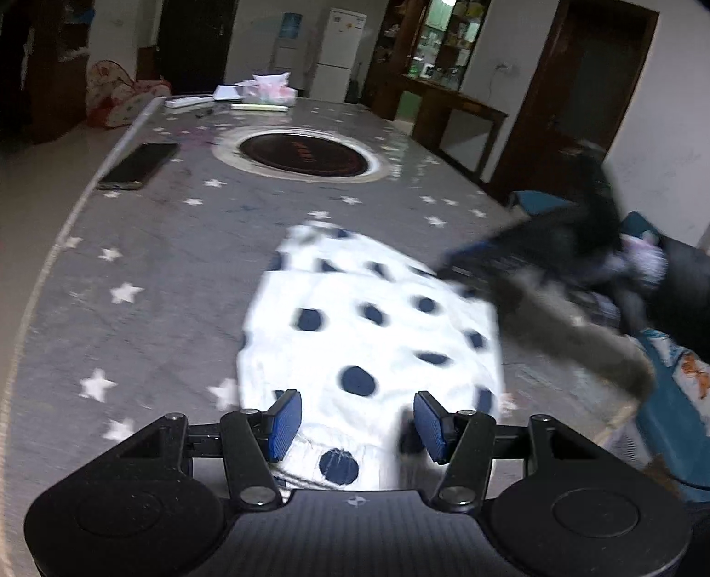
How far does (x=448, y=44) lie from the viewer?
287.5 centimetres

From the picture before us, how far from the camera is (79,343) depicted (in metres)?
0.19

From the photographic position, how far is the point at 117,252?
0.27 m

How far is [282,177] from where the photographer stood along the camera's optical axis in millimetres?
460

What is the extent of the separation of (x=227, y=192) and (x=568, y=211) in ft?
1.23

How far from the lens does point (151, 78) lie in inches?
118.31

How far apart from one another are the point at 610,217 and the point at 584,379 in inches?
7.08

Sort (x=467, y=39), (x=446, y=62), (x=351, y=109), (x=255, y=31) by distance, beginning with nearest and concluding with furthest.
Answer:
(x=351, y=109) → (x=467, y=39) → (x=446, y=62) → (x=255, y=31)

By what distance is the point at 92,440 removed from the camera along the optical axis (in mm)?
143

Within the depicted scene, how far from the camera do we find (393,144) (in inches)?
29.77

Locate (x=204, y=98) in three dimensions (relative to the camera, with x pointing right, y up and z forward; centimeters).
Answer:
(-41.6, 53.7, 77.9)

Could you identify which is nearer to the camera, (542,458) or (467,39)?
(542,458)

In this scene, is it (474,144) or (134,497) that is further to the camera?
(474,144)

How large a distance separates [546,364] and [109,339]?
0.38m

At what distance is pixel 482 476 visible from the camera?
6.3 cm

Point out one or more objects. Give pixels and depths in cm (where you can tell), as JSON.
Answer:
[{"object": "round dark hotplate", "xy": [303, 153], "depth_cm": 57.2}, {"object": "black phone", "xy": [140, 165], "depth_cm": 39.8}, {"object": "teal sofa", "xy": [669, 405]}, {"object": "grey star-patterned table", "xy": [172, 249], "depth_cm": 28.9}]

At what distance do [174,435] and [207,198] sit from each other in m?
0.36

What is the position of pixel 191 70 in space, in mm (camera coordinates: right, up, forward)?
(-2141, 2922, 3445)
